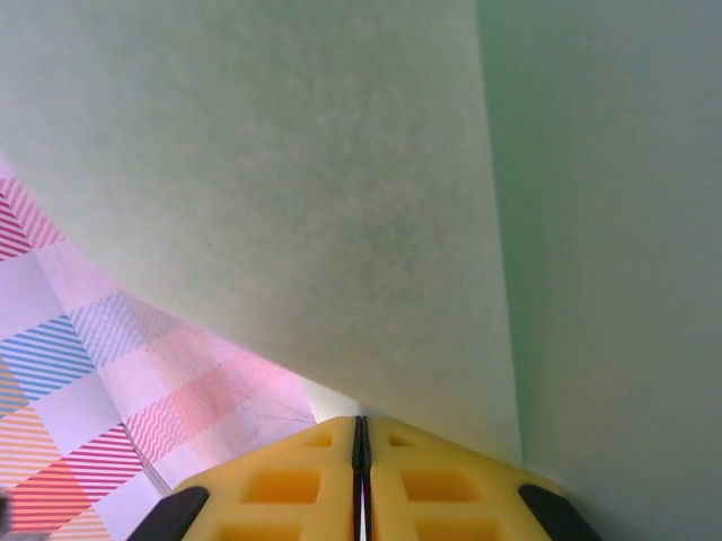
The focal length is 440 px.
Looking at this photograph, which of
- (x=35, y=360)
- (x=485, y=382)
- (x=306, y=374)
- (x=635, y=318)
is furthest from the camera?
(x=35, y=360)

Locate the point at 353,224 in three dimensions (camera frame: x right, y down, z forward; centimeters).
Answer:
(0.0, -0.8, 7.1)

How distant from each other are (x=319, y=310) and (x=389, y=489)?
0.033m

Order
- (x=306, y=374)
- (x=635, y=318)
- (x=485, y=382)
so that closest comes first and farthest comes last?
(x=635, y=318), (x=485, y=382), (x=306, y=374)

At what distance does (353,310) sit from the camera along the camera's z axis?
3.09 inches

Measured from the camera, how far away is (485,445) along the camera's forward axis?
73mm

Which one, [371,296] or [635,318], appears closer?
[635,318]

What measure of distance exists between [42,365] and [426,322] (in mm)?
633

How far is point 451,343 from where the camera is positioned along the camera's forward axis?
6.8 cm

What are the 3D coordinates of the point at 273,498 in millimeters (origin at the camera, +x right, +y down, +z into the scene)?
(-13, 36, 70)

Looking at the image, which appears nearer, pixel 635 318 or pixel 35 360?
pixel 635 318

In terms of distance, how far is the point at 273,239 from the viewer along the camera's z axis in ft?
0.269

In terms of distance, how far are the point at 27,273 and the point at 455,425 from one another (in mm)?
610

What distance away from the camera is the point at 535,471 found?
0.218 ft

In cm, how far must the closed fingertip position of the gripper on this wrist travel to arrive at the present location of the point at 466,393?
3.2

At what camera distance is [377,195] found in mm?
66

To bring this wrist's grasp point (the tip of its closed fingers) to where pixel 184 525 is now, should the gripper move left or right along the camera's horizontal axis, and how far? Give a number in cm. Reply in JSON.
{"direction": "left", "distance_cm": 2.3}

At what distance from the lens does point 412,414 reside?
81mm

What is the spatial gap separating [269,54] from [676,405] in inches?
2.72

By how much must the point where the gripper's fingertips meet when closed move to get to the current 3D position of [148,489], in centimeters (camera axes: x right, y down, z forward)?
(-30.9, 28.8, 55.9)

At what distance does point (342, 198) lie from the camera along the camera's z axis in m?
0.070

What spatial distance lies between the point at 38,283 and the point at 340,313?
0.595 meters

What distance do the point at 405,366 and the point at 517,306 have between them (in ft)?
0.085

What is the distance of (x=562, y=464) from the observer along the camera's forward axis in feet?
0.203

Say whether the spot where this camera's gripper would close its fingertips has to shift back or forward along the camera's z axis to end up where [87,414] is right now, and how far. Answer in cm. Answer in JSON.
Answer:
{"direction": "forward", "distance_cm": 49.3}

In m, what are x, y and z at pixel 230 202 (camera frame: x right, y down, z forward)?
(-0.024, -0.013, 0.083)
